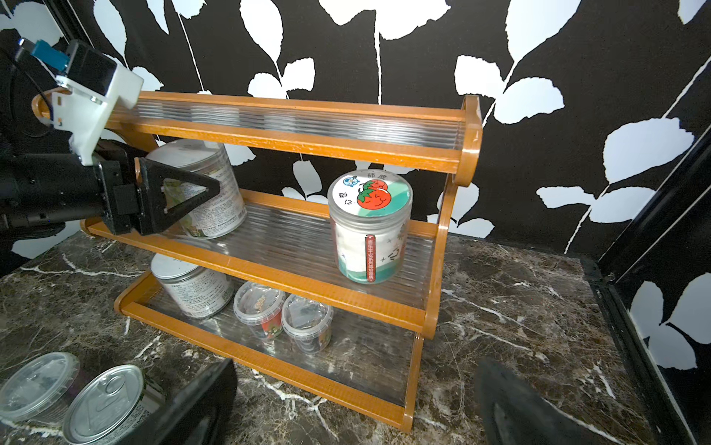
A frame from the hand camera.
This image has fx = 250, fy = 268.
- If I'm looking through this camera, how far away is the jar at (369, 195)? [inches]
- It's about 9.4 in away.
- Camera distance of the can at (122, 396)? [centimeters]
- That's 29.0 cm.
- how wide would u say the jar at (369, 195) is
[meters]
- I'd estimate 0.073 m.
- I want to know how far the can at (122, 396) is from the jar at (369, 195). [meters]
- The distance is about 0.358 m.
